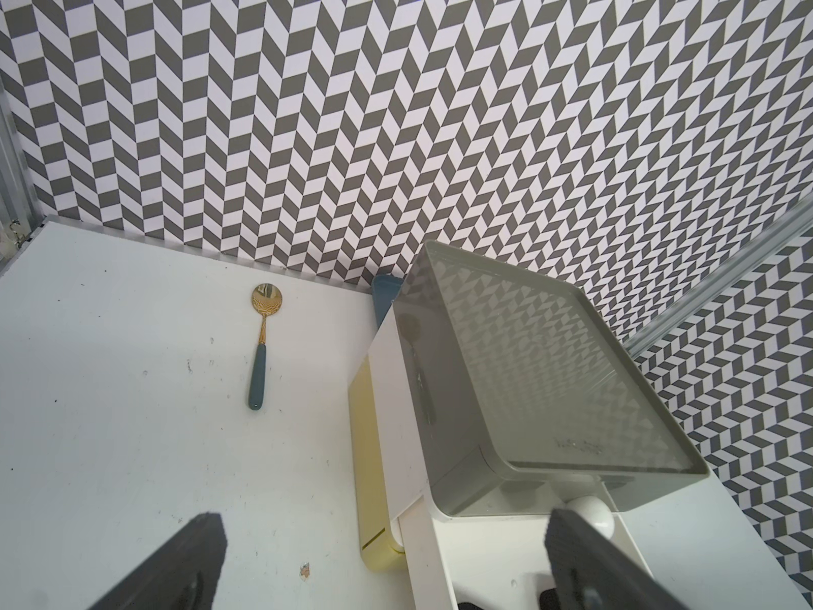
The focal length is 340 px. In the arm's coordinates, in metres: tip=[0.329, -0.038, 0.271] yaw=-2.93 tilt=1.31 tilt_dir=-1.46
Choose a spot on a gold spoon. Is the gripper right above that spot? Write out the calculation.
Gold spoon: at (266, 297)
Going straight down, the gripper lands: below the picture
Offset right in the picture ~ -0.063 m
Offset up in the picture ~ 0.343 m
Picture right, in the arm's axes = (cos(yaw), sin(yaw)) = (cos(-2.93), sin(-2.93)) = (-0.978, -0.210)
Picture up, in the arm's axes = (-sin(yaw), cos(yaw)) = (0.210, -0.978)
Move = offset right * picture right + offset up * picture up = -0.063 * (-0.978, -0.210) + 0.343 * (0.210, -0.978) = (0.134, -0.322) m
Goal = tip + move = (0.329, -0.038) + (0.134, -0.322) = (0.463, -0.360) m
Length of the move = sqrt(0.134**2 + (-0.322)**2) = 0.349 m
Lined up (within 0.02 m)? 0.349 >= 0.02, so no
